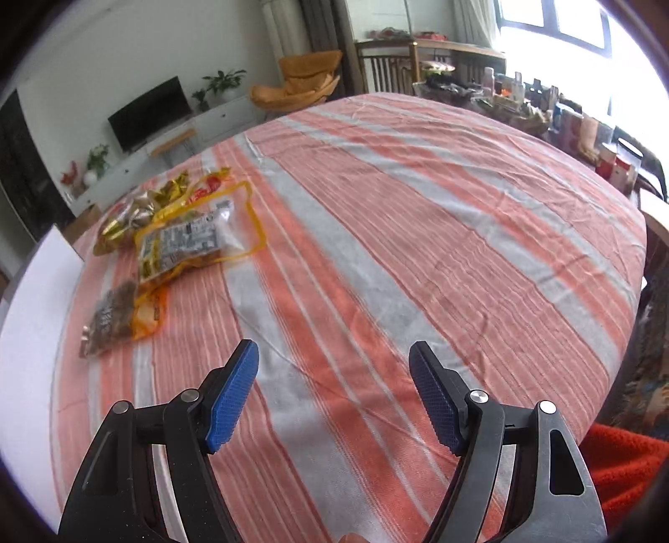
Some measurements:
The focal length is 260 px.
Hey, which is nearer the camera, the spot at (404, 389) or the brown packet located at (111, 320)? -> The spot at (404, 389)
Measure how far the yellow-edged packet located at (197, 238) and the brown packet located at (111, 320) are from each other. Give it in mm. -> Around 124 mm
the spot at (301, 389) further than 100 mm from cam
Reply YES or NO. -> YES
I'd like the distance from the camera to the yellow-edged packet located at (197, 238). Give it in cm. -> Around 21.7 cm
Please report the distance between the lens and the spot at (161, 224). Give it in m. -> Around 0.235 m
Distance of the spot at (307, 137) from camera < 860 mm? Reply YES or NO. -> YES
